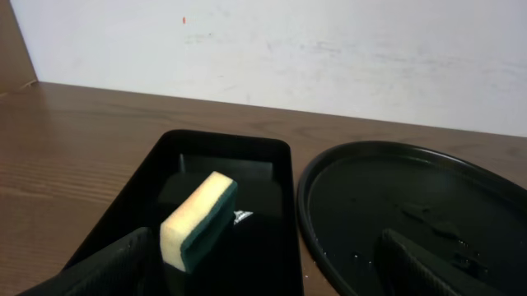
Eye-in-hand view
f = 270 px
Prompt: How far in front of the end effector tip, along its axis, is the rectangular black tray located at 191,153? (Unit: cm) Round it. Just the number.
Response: 30

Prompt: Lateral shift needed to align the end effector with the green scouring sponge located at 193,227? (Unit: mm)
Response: 64 to the left

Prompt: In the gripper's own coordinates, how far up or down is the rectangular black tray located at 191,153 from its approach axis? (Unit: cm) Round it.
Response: 12 down

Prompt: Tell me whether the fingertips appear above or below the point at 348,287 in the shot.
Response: above

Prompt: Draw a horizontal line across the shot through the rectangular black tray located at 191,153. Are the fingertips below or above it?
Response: below

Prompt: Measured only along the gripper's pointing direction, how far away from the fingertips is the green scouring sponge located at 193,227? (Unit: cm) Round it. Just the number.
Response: 11

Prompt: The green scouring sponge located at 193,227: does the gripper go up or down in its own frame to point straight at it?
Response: down

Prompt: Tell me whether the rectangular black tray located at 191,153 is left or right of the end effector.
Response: left

